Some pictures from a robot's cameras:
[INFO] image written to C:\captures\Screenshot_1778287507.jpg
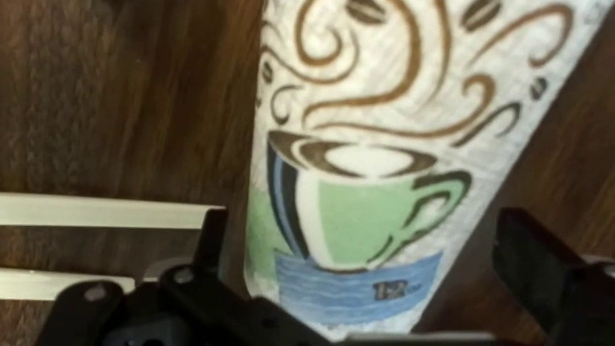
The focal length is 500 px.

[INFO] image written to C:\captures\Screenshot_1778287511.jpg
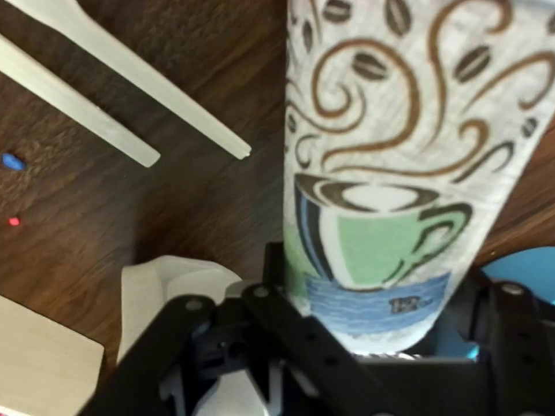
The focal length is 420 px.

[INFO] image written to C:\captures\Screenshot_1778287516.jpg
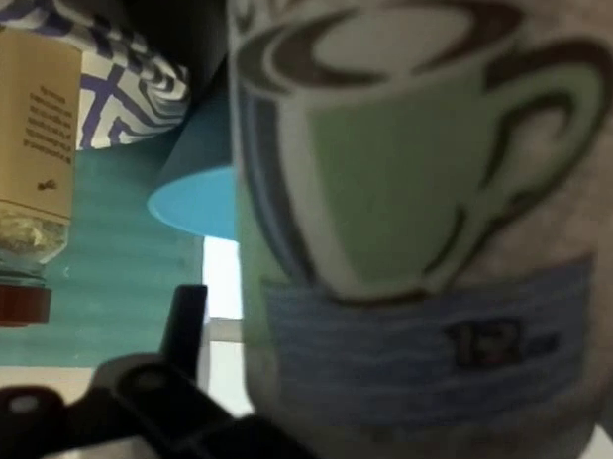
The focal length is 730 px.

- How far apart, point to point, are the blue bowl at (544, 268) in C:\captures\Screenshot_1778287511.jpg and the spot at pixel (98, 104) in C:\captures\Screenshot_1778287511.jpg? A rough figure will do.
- 267 millimeters.
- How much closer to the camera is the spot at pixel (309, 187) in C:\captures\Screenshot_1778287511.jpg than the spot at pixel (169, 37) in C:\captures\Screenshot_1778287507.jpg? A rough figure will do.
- 58 millimeters.
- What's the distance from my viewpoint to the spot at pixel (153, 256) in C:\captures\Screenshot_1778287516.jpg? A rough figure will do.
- 299 millimeters.
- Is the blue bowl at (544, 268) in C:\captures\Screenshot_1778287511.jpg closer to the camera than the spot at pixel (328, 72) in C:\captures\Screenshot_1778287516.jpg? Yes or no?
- No.
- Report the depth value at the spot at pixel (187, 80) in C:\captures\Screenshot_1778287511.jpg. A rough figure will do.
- 193 millimeters.
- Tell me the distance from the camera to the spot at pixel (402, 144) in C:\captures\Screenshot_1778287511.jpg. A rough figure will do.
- 82 millimeters.
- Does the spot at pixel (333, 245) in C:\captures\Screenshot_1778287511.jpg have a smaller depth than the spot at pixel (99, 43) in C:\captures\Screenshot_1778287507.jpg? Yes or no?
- Yes.
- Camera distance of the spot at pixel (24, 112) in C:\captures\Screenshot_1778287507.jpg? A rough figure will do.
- 154 millimeters.
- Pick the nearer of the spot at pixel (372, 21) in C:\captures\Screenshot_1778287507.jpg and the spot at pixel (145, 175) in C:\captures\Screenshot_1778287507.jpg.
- The spot at pixel (372, 21) in C:\captures\Screenshot_1778287507.jpg.
